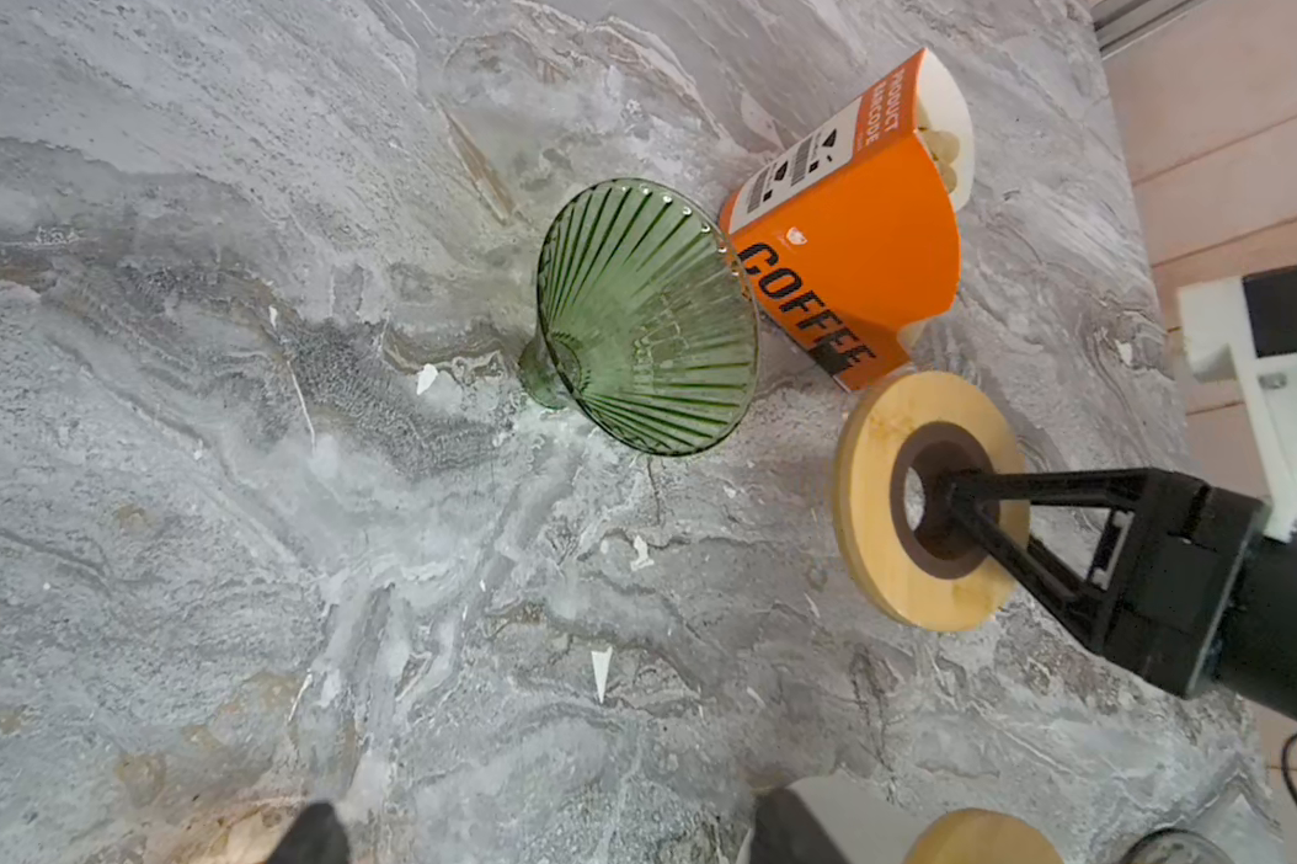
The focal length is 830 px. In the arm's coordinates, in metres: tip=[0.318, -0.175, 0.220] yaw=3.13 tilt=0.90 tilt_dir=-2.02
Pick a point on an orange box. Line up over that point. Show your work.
Orange box: pixel (838, 225)
Where the gripper would land: (230, 730)
Offset right in the picture ~ 0.229 m
Offset up in the picture ~ 0.194 m
Picture right, in the arm's axes = (cos(yaw), sin(yaw)) = (cos(3.13), sin(3.13)) = (-1.000, 0.012)
Picture up, in the arm's axes = (-sin(yaw), cos(yaw)) = (-0.012, -1.000)
Move = offset right * picture right + offset up * picture up = 0.229 * (-1.000, 0.012) + 0.194 * (-0.012, -1.000) = (-0.231, -0.191) m
New position = tip + move = (0.318, -0.175) + (-0.231, -0.191) = (0.087, -0.366) m
Distance to move = sqrt((-0.231)**2 + (-0.191)**2) = 0.300 m
Lined up before the move (within 0.02 m)? 0.300 >= 0.02, so no
